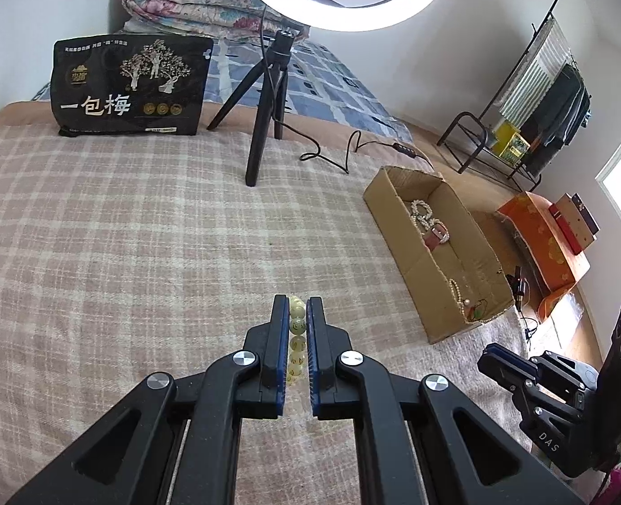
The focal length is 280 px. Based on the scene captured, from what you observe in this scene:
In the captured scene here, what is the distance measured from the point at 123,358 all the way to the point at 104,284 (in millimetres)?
71

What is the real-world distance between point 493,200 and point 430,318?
6.283 ft

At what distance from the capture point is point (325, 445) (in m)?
0.201

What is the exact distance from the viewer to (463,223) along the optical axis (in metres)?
0.426

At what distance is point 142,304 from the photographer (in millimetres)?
207

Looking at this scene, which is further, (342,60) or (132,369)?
(342,60)

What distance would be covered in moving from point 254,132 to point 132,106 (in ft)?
0.588

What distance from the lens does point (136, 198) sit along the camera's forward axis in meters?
0.260

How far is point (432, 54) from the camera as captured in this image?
4.505ft

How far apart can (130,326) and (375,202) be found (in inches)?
13.72

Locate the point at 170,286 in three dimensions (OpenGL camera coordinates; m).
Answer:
(-0.127, -0.033, -0.229)

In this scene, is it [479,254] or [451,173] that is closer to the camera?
[479,254]

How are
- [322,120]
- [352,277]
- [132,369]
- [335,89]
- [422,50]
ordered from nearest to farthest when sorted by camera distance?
[132,369] → [352,277] → [322,120] → [335,89] → [422,50]

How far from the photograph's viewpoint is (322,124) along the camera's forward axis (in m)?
0.518

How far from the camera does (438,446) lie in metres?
0.050

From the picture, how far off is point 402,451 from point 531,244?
1836 millimetres

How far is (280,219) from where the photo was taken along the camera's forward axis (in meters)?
0.329

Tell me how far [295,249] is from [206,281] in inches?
4.30

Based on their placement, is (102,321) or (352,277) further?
(352,277)

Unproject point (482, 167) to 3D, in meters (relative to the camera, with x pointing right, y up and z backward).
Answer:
(1.553, 0.724, -2.050)

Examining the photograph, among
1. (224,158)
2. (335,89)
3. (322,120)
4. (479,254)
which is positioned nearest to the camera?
(224,158)

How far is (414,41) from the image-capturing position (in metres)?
1.289

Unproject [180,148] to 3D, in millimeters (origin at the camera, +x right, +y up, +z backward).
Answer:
(-177, 141, -331)
